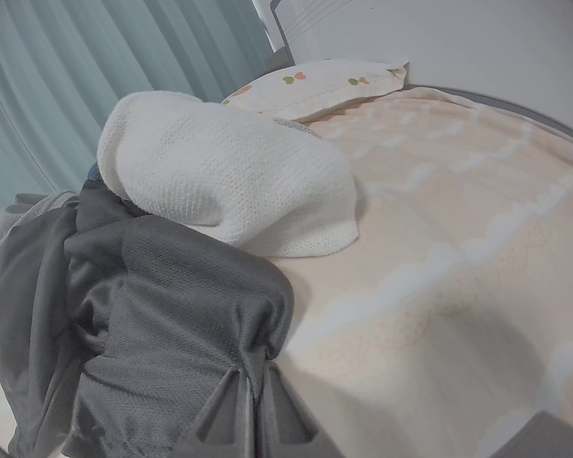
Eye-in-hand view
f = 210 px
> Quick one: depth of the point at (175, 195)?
10.1 cm
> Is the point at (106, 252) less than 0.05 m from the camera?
no
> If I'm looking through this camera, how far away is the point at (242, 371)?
7.0 cm
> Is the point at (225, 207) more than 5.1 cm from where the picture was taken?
yes
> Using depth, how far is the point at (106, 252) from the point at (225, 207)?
7.6 cm
